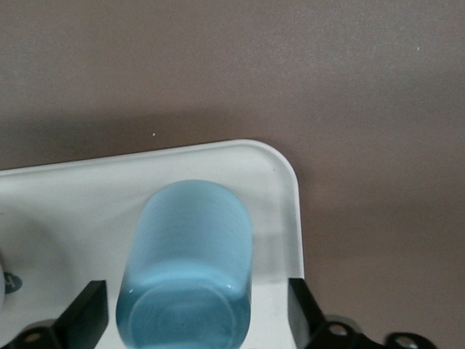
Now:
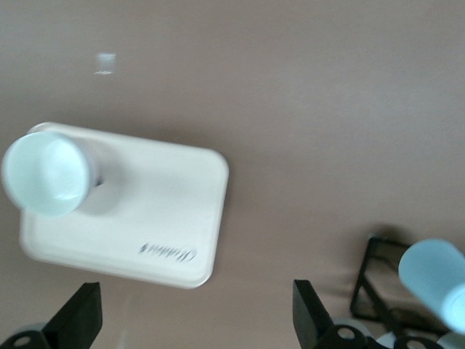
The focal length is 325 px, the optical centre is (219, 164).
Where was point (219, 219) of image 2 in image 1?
hidden
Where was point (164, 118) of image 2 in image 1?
[110, 97]
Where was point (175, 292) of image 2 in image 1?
out of view
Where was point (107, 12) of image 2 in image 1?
out of view
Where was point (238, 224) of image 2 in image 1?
[341, 278]
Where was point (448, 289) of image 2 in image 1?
out of view
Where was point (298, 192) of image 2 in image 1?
[457, 173]
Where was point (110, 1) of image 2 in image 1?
out of view
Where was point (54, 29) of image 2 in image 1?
out of view
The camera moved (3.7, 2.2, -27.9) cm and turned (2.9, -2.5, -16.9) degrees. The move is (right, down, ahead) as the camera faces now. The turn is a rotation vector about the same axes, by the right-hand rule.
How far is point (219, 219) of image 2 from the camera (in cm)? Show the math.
In image 1: hidden, so can't triangulate
Estimated depth ≈ 49.6 cm
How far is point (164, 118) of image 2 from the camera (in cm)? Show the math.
In image 1: (110, 97)
Lens distortion: small
With the camera's turn undone = (110, 97) rotated by (-2.9, 2.5, 16.9) degrees = (148, 88)
Parallax in y = 88 - 118 = -30 px
Pixels from centre = 88 - 164 = -76 px
Depth = (focal length * move down - pixels from centre * move ahead) / parallax = (325 * 2.2 - (-76) * (-27.9)) / (-30) = (715 - 2120.4) / (-30) = -1405.4 / (-30) = 46.8 cm
